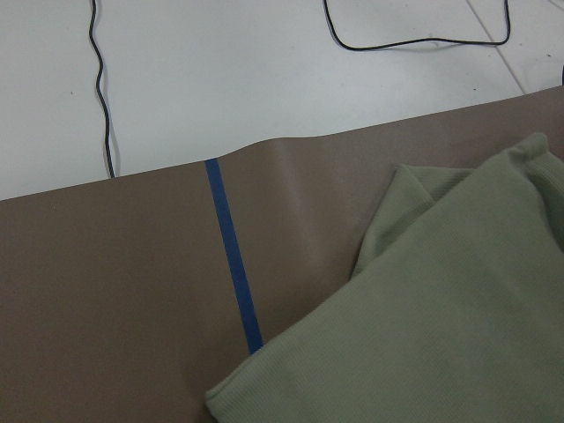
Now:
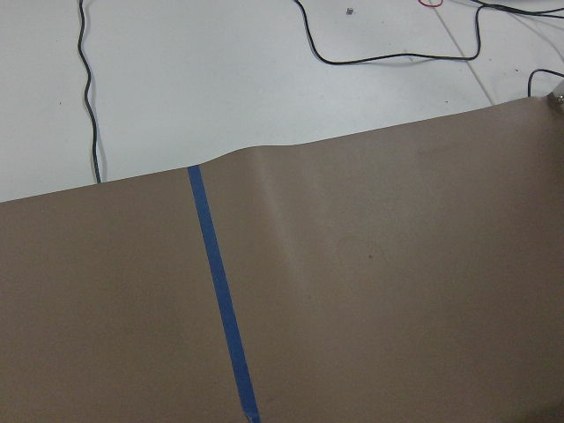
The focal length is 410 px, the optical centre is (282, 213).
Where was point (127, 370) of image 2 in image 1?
[143, 376]
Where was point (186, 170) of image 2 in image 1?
[204, 164]
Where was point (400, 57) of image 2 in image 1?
[425, 42]
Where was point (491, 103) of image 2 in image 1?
[522, 91]
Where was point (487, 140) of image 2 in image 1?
[524, 130]
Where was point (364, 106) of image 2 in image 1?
[387, 94]
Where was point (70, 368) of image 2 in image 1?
[84, 374]
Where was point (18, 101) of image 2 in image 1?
[29, 92]
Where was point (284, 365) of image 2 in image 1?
[309, 372]
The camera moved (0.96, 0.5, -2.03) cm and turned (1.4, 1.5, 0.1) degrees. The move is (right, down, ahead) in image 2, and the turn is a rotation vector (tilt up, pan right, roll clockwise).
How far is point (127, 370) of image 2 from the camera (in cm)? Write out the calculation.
Same point in image 1: (143, 376)
Lens distortion: small
With the camera's turn undone = (143, 376) rotated by (-1.4, -1.5, -0.1) degrees = (130, 390)
Disparity in y = 390 - 370 = 20 px
Pixels from centre = 390 - 213 = 177 px
Depth = (focal length * move down - pixels from centre * move ahead) / disparity = (410 * 0.5 - 177 * (-2.03)) / 20 = (205 - (-359.31)) / 20 = 564.31 / 20 = 28.2 cm
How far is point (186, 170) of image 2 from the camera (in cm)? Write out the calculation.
Same point in image 1: (204, 164)
Lens distortion: small
With the camera's turn undone = (204, 164) rotated by (-1.4, -1.5, -0.1) degrees = (193, 174)
Disparity in x = 193 - 186 = 7 px, too small to triangulate
Estimated depth: about 35.1 cm
